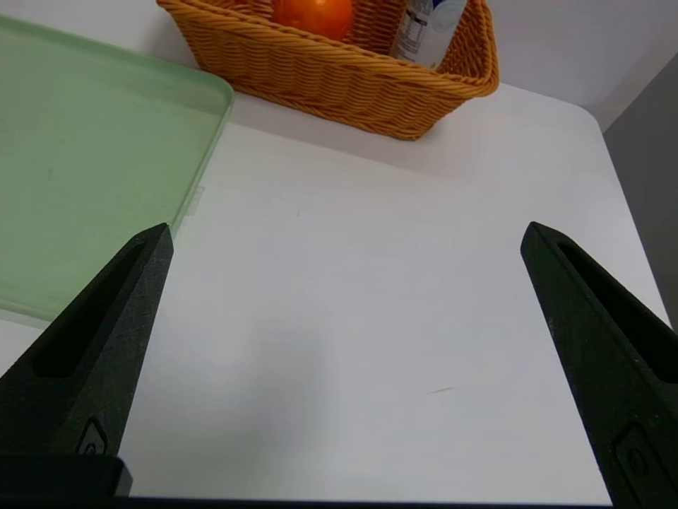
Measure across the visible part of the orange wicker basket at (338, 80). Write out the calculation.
Actual span ≈ 25.9 cm
Opposite edges: (203, 69), (498, 69)
Span in pixels = 498 - 203 = 295 px
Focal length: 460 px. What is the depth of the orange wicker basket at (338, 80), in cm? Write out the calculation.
Depth = focal length · actual span / span in pixels = 460 · 25.9 / 295 = 40.4 cm
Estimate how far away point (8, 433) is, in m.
0.06
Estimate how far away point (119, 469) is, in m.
0.06
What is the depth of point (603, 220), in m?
0.44
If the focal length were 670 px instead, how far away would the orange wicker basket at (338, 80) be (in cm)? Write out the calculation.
Depth = focal length · actual span / span in pixels = 670 · 25.9 / 295 = 58.8 cm
